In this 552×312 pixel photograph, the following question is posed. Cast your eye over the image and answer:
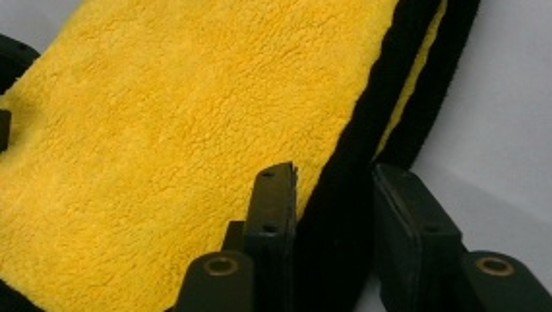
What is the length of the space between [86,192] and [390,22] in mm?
108

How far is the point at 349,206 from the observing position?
96 mm

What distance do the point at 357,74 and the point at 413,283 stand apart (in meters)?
0.069

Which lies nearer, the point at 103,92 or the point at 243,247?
the point at 243,247

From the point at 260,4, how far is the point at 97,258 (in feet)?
0.334

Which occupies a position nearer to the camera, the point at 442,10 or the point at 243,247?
the point at 243,247

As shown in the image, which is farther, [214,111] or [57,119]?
[57,119]

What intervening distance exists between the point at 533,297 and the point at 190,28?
145 mm

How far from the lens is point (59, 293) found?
0.369ft

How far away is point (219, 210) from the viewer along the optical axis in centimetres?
11.0

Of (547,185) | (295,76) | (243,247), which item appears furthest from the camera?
(295,76)

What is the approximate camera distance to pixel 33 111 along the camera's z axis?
0.166 m

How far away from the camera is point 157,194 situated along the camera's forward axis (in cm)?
12.2

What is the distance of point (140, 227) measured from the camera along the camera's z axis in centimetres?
11.7

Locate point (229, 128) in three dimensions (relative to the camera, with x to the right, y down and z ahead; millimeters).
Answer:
(-14, -8, 127)

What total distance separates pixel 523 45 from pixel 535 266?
0.070m

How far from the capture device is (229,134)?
4.96 inches

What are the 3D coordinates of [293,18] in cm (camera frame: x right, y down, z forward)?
(0.6, -4.7, 14.6)

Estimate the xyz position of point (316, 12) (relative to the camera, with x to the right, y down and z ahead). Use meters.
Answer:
(0.014, -0.049, 0.144)

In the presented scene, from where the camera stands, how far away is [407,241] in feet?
0.233

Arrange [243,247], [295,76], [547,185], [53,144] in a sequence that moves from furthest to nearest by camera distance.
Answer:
1. [53,144]
2. [295,76]
3. [547,185]
4. [243,247]

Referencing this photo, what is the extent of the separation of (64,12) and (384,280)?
8.10 inches

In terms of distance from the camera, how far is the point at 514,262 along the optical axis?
0.065m
